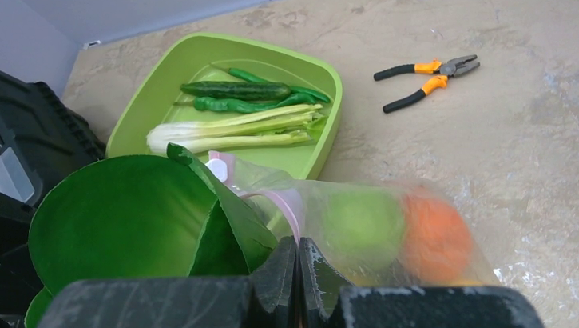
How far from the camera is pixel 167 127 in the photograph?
1.930 ft

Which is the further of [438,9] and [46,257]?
[438,9]

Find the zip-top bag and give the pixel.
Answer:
(322, 203)

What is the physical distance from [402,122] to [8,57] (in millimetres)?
820

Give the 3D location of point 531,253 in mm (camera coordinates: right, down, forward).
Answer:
(265, 97, 366)

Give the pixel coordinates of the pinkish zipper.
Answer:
(288, 205)

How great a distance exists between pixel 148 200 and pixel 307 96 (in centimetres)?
40.0

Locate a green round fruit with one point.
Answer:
(361, 222)

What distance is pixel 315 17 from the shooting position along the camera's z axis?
0.615 m

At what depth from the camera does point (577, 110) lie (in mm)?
398

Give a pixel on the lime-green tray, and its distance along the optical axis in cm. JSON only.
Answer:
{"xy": [199, 58], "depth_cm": 62.7}

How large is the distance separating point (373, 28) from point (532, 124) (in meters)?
0.278

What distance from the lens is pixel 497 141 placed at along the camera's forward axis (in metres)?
0.422

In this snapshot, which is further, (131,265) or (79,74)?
(79,74)

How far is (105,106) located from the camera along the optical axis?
2.454ft

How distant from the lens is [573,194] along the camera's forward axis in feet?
1.213

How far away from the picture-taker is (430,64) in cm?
47.9

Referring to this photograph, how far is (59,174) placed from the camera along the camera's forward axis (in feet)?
1.398

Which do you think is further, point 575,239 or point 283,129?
point 283,129

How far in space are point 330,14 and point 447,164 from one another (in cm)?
34.1

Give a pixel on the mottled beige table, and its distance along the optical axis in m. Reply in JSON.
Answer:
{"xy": [549, 122], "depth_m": 0.405}

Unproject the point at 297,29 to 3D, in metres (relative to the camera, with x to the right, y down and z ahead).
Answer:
(0.015, -0.243, 0.621)
